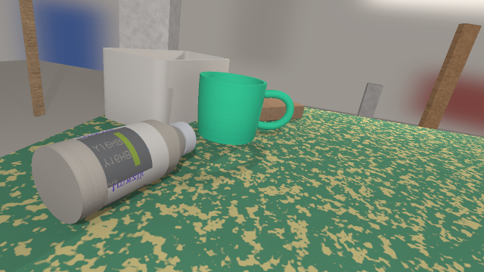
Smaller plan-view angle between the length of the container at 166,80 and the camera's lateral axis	68°
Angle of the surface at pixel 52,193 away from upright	0°
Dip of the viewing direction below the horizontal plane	20°
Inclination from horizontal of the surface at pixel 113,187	88°
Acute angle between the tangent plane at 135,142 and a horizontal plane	36°
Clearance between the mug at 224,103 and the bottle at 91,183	0.059 m
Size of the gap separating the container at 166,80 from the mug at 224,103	0.015 m
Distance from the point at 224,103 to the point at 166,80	0.068 m
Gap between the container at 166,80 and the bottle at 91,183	0.058 m
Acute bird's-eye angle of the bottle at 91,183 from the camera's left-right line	63°
